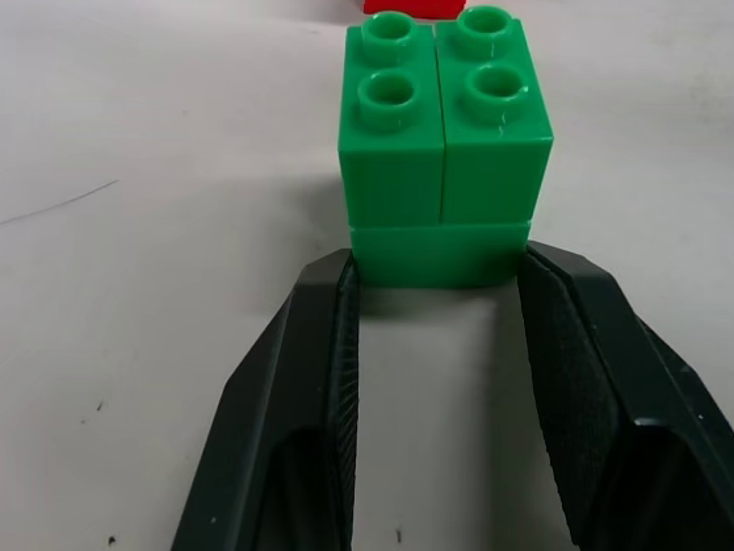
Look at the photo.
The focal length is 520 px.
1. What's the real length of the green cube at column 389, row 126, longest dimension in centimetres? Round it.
About 4 centimeters
